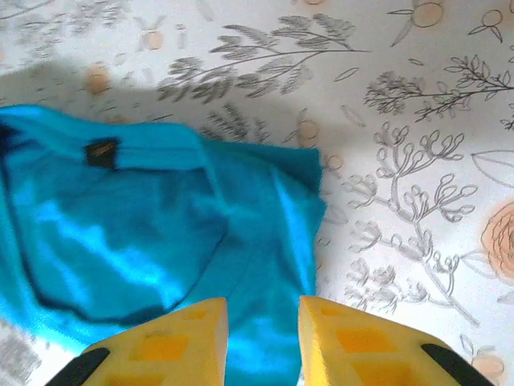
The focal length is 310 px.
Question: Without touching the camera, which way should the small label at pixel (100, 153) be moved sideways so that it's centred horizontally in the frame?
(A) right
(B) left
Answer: A

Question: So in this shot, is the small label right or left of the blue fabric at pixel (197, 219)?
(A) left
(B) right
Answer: A

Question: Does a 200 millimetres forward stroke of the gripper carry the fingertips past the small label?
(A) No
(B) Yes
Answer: B

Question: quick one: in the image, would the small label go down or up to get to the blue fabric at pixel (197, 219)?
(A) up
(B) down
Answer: B

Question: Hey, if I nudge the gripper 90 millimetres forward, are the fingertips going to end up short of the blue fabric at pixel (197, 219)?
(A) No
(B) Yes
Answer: A

